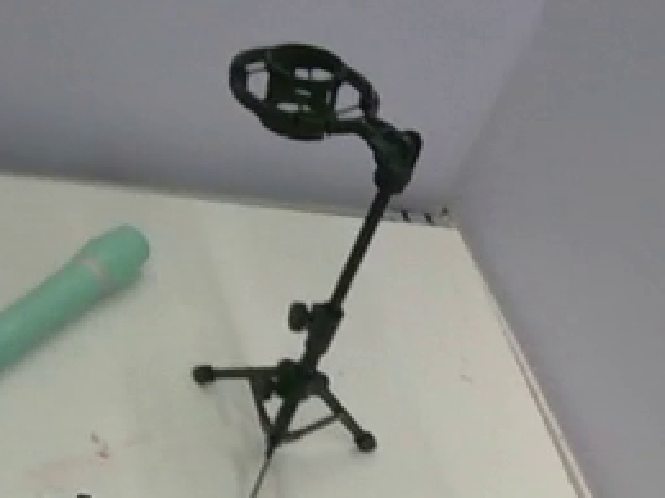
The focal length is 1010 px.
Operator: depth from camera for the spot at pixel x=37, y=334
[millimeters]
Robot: The depth is 815 mm.
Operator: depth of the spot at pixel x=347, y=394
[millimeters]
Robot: 899 mm.
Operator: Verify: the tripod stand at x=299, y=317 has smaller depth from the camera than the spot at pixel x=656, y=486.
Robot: yes
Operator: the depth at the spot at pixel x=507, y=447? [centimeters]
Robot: About 91 cm from the camera.
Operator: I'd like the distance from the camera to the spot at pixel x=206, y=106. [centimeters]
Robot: 103 cm.
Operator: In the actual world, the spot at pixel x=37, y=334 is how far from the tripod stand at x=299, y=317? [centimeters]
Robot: The distance is about 23 cm.
